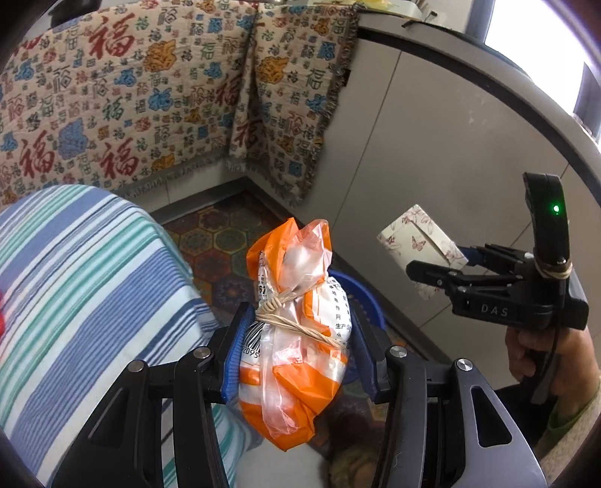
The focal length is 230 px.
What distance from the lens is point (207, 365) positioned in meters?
0.07

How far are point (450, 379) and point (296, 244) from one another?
96mm

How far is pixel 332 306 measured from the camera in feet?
0.34

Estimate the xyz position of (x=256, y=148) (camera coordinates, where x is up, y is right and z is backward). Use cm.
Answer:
(38.8, -16.2, -82.8)

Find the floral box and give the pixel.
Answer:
(417, 236)

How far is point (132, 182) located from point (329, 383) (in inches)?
32.29

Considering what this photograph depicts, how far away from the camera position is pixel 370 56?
0.41 meters

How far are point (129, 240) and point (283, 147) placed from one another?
59.0cm

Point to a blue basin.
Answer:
(362, 300)

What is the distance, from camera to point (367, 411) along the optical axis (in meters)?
0.58

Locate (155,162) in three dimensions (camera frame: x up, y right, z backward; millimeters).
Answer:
(290, -482, -635)

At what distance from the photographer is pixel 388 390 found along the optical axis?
62 millimetres

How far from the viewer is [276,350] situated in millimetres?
89

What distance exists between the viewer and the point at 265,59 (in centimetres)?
53.4

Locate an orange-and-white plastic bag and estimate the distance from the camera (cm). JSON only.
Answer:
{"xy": [293, 356], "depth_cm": 8.9}

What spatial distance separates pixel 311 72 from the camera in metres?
0.50

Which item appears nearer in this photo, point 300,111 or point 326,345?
point 326,345

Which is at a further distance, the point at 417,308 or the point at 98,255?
the point at 417,308

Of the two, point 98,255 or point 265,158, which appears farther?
point 265,158

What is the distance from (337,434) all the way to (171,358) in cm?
62.8
